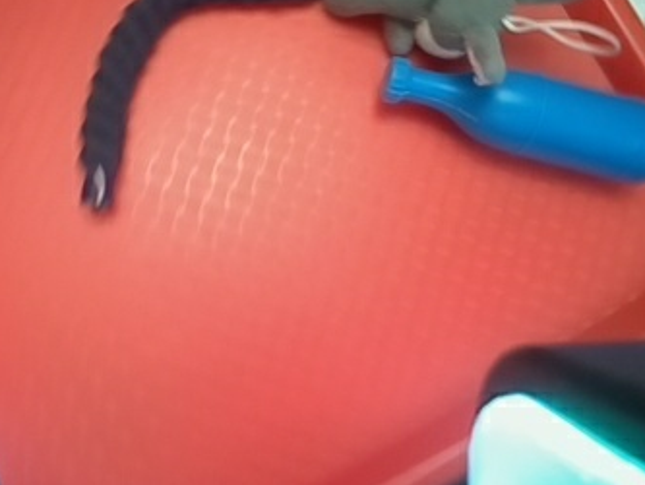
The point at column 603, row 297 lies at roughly 27.2 cm from the camera.
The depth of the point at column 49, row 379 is 23.6 cm.
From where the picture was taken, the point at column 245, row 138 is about 25.5 cm away.
